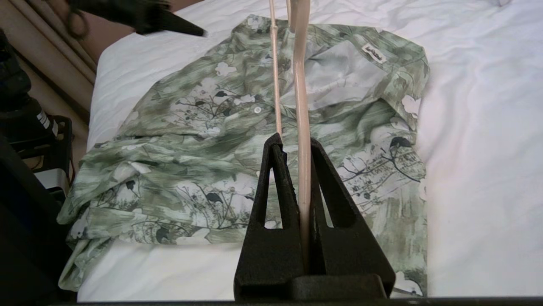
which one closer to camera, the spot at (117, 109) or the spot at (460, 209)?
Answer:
The spot at (460, 209)
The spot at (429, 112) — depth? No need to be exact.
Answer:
370 millimetres
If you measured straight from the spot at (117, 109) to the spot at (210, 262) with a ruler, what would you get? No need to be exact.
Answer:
465 millimetres
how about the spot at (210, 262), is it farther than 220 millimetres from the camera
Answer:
Yes
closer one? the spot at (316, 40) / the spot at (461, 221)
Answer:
The spot at (461, 221)
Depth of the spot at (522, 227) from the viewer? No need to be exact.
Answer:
257 millimetres
